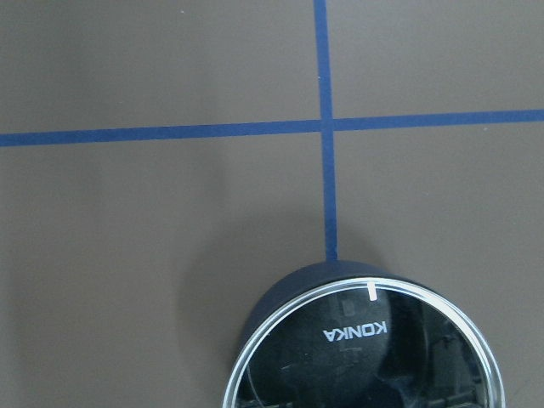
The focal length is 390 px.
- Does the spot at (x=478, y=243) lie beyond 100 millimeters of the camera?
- yes
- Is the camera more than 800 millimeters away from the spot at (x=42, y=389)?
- no
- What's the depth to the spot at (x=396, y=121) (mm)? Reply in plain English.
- Close to 329 millimeters.
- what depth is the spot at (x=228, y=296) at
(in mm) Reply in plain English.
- Depth: 328 millimeters.
